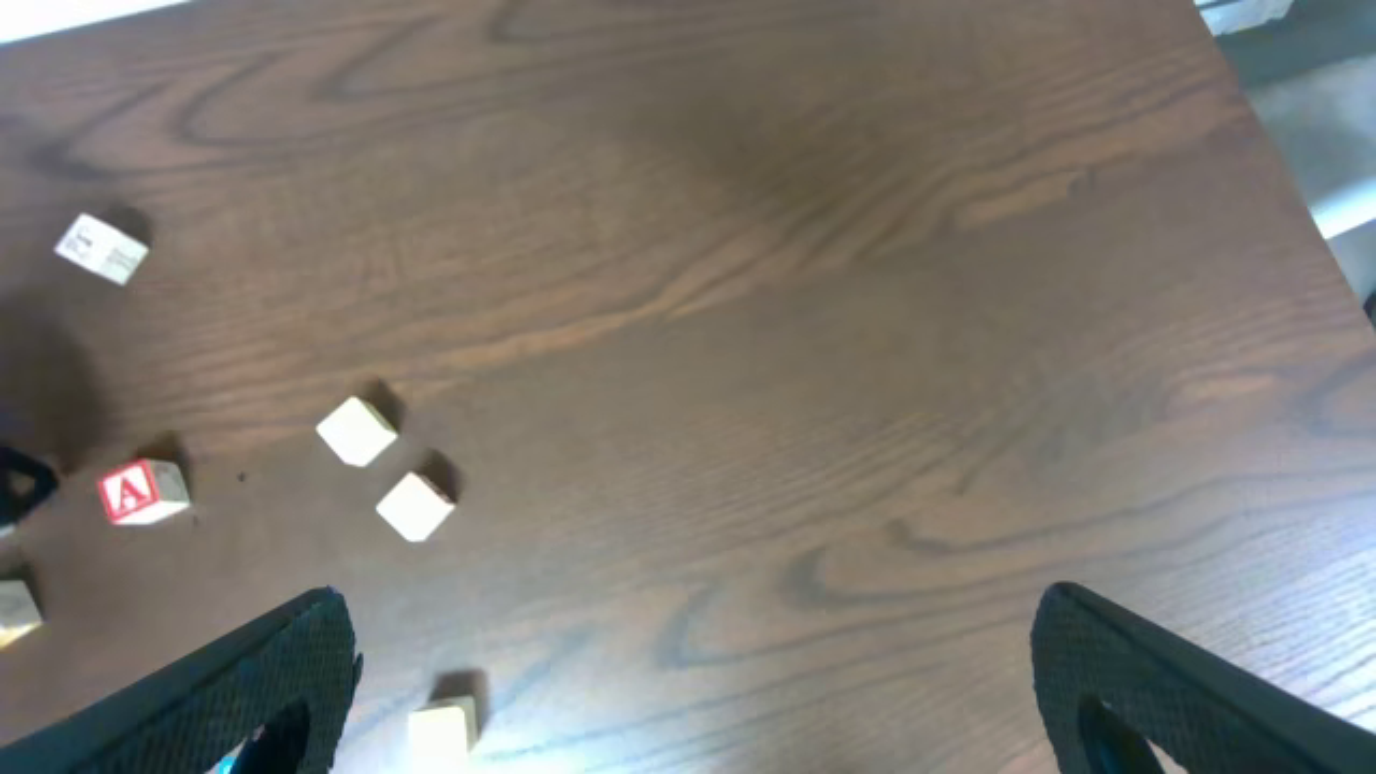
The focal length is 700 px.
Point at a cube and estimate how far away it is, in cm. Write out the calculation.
Location: (145, 495)
Edges: (133, 462), (153, 521)
Apparent span = sqrt((153 - 133)^2 + (521 - 462)^2) = 62 px
Actual span ≈ 3.9 cm
Distance = focal length * actual span / apparent span = 700 * 3.9 / 62 = 44.0 cm
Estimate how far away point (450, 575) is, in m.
0.449
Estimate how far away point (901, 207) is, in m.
0.517
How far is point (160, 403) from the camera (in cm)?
46.2
